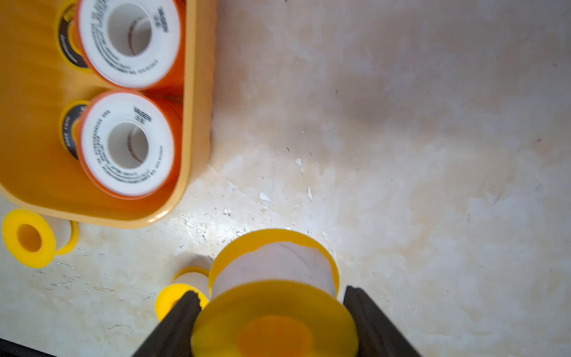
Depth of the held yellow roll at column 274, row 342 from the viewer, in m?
0.079 m
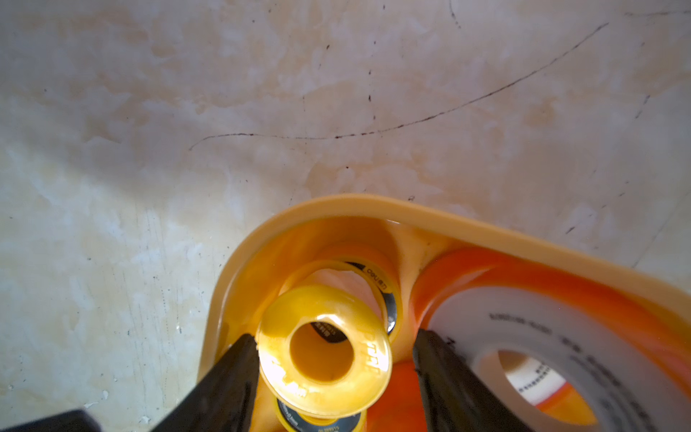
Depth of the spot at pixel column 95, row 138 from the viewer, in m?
0.148 m
